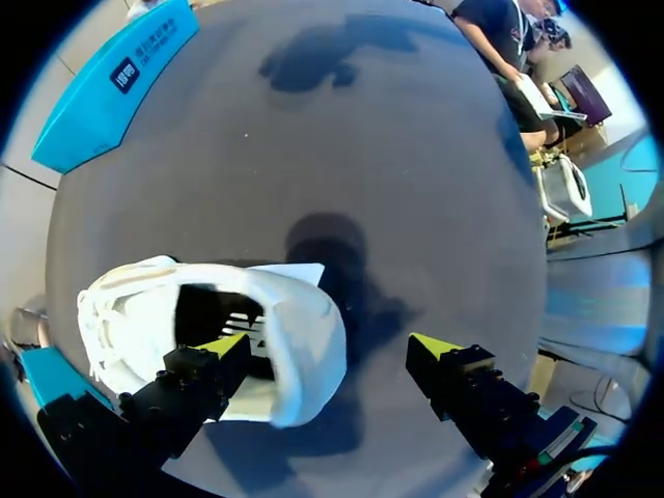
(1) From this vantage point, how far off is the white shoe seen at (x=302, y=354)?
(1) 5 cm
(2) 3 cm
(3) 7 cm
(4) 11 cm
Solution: 3
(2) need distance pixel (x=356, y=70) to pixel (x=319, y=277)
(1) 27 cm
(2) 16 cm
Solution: 1
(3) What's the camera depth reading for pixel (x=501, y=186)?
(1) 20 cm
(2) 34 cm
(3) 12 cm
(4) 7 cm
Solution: 1
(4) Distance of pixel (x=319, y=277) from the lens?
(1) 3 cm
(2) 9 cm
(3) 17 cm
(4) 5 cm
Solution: 3
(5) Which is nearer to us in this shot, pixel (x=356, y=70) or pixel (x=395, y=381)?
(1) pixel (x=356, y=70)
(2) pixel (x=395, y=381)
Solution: 2
